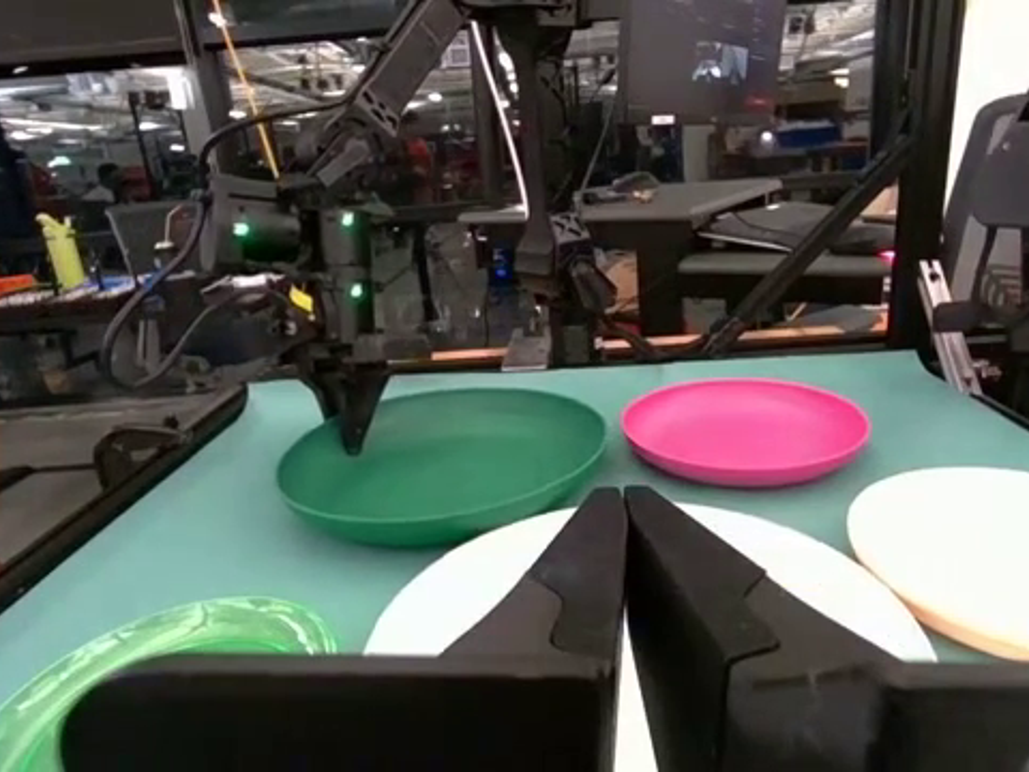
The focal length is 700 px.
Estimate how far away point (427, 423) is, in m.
0.638
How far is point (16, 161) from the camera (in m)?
3.227
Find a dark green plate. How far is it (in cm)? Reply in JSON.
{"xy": [476, 457], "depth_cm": 58.5}
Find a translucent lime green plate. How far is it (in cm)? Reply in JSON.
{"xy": [234, 625], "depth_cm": 39.3}
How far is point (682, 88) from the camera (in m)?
1.124
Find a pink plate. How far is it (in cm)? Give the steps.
Location: (744, 432)
Edges: (624, 433), (869, 433)
Size in the image = 869 - 624 = 245 px
Real size ≈ 18.9 cm
Depth = focal length × real size / size in the image = 700 × 18.9 / 245 = 54.0 cm
